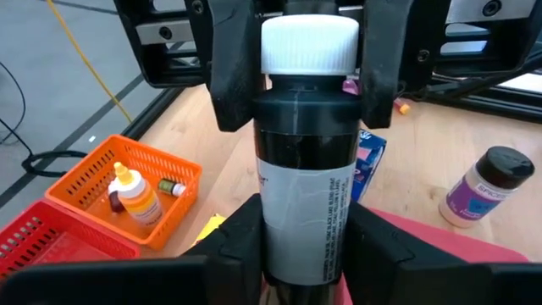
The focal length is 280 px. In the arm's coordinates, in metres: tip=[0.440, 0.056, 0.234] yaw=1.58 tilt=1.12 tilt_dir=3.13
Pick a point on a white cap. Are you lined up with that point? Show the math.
White cap: pixel (308, 44)
Spot straight below the gripper: (298, 203)
Gap right in the picture ≈ -0.003 m
Gap up in the picture ≈ 0.003 m
Picture right, in the arm's axes = (cos(yaw), sin(yaw)) = (cos(1.58), sin(1.58)) = (-0.009, 1.000)
Picture up, in the arm's axes = (-sin(yaw), cos(yaw)) = (-1.000, -0.009)
Move = gap right * picture right + gap up * picture up = -0.003 * (-0.009, 1.000) + 0.003 * (-1.000, -0.009) = (-0.003, -0.003) m
Target = tip + move = (0.440, 0.056) + (-0.003, -0.003) = (0.437, 0.053) m
Length of the move = sqrt((-0.003)^2 + (-0.003)^2) = 0.004 m
Lined up (within 0.02 m)? 0.004 < 0.02, so yes
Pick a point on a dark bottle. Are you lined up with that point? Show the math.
Dark bottle: pixel (306, 169)
Spot straight below the gripper: (298, 203)
Gap right in the picture ≈ -0.003 m
Gap up in the picture ≈ -0.015 m, after correcting for the viewing angle (in raw pixels, the point is above the landing spot)
Picture right, in the arm's axes = (cos(yaw), sin(yaw)) = (cos(1.58), sin(1.58)) = (-0.009, 1.000)
Picture up, in the arm's axes = (-sin(yaw), cos(yaw)) = (-1.000, -0.009)
Move = gap right * picture right + gap up * picture up = -0.003 * (-0.009, 1.000) + (-0.015) * (-1.000, -0.009) = (0.015, -0.003) m
Target = tip + move = (0.440, 0.056) + (0.015, -0.003) = (0.455, 0.053) m
Length of the move = sqrt(0.015^2 + (-0.003)^2) = 0.015 m
Lined up (within 0.02 m)? 0.015 < 0.02, so yes
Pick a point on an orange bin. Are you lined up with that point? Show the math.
Orange bin: pixel (93, 173)
Spot straight below the gripper: (298, 203)
Gap right in the picture ≈ -0.243 m
Gap up in the picture ≈ 0.172 m
Picture right, in the arm's axes = (cos(yaw), sin(yaw)) = (cos(1.58), sin(1.58)) = (-0.009, 1.000)
Picture up, in the arm's axes = (-sin(yaw), cos(yaw)) = (-1.000, -0.009)
Move = gap right * picture right + gap up * picture up = -0.243 * (-0.009, 1.000) + 0.172 * (-1.000, -0.009) = (-0.170, -0.245) m
Target = tip + move = (0.440, 0.056) + (-0.170, -0.245) = (0.270, -0.189) m
Length of the move = sqrt((-0.170)^2 + (-0.245)^2) = 0.298 m
Lined up (within 0.02 m)? 0.298 >= 0.02, so no
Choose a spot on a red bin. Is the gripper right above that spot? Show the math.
Red bin: pixel (51, 246)
Spot straight below the gripper: (298, 203)
Gap right in the picture ≈ -0.272 m
Gap up in the picture ≈ 0.088 m, after correcting for the viewing angle (in raw pixels, the point is below the landing spot)
Picture right, in the arm's axes = (cos(yaw), sin(yaw)) = (cos(1.58), sin(1.58)) = (-0.009, 1.000)
Picture up, in the arm's axes = (-sin(yaw), cos(yaw)) = (-1.000, -0.009)
Move = gap right * picture right + gap up * picture up = -0.272 * (-0.009, 1.000) + 0.088 * (-1.000, -0.009) = (-0.086, -0.273) m
Target = tip + move = (0.440, 0.056) + (-0.086, -0.273) = (0.354, -0.217) m
Length of the move = sqrt((-0.086)^2 + (-0.273)^2) = 0.286 m
Lined up (within 0.02 m)? 0.286 >= 0.02, so no
